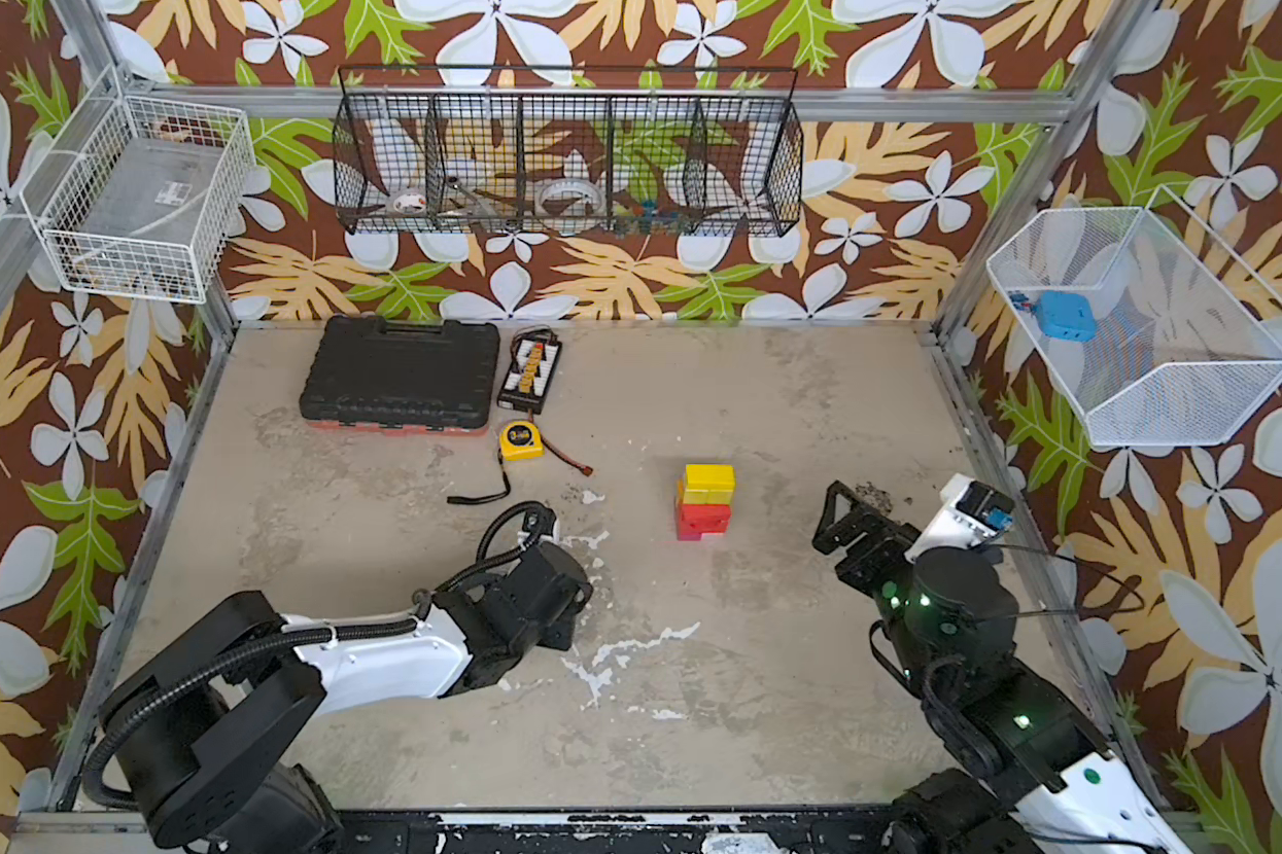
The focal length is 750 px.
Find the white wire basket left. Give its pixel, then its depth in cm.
(139, 196), 86.9 cm
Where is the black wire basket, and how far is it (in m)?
(522, 148), 0.986 m
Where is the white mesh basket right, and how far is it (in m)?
(1156, 333), 0.830 m
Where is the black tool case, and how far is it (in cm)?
(378, 375), 110.5 cm
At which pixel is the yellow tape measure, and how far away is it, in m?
(522, 440), 1.061 m
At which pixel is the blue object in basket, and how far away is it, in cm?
(1062, 313), 87.8 cm
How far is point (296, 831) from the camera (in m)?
0.614
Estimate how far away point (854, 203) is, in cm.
108.3
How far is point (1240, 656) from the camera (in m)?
0.725
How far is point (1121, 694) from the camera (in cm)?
89.9
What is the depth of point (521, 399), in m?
1.120
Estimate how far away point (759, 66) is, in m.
0.926
